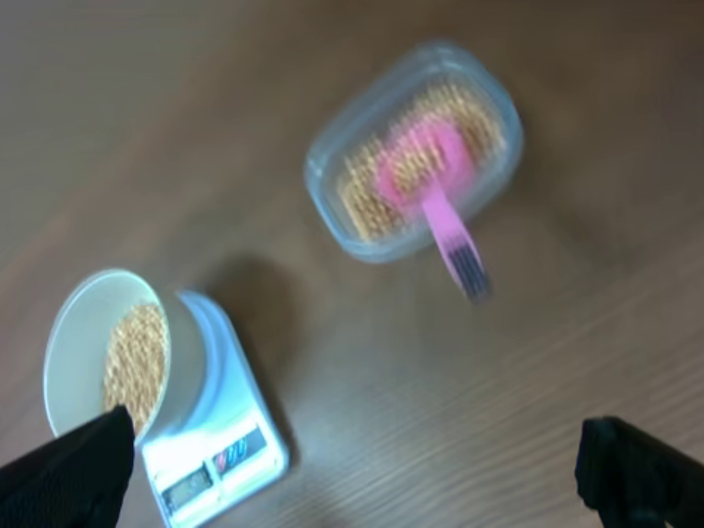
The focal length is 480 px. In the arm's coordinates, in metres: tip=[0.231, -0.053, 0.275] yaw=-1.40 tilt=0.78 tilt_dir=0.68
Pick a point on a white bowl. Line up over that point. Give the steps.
White bowl: at (112, 291)
Spot straight below the gripper: (533, 394)
Error right in the image ≈ -0.371 m
Error up in the image ≈ 0.089 m
Image right, in the arm's axes = (cos(yaw), sin(yaw)) = (cos(-1.40), sin(-1.40)) = (0.170, -0.985)
Image up, in the arm's axes = (-sin(yaw), cos(yaw)) = (0.985, 0.170)
Move = error right × image right + error up × image up = -0.371 × (0.170, -0.985) + 0.089 × (0.985, 0.170) = (0.025, 0.381) m
Target = tip + move = (0.231, -0.053) + (0.025, 0.381) = (0.256, 0.328) m
Length of the move = √(0.025² + 0.381²) = 0.382 m
Lined up already (within 0.02 m)? 0.382 ≥ 0.02, so no
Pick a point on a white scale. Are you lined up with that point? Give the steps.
White scale: at (213, 461)
Spot straight below the gripper: (533, 394)
Error right in the image ≈ -0.289 m
Error up in the image ≈ -0.067 m
Image right, in the arm's axes = (cos(yaw), sin(yaw)) = (cos(-1.40), sin(-1.40)) = (0.170, -0.985)
Image up, in the arm's axes = (-sin(yaw), cos(yaw)) = (0.985, 0.170)
Move = error right × image right + error up × image up = -0.289 × (0.170, -0.985) + (-0.067) × (0.985, 0.170) = (-0.115, 0.273) m
Target = tip + move = (0.231, -0.053) + (-0.115, 0.273) = (0.116, 0.220) m
Length of the move = √((-0.115)² + 0.273²) = 0.296 m
Lined up (within 0.02 m)? 0.296 ≥ 0.02, so no
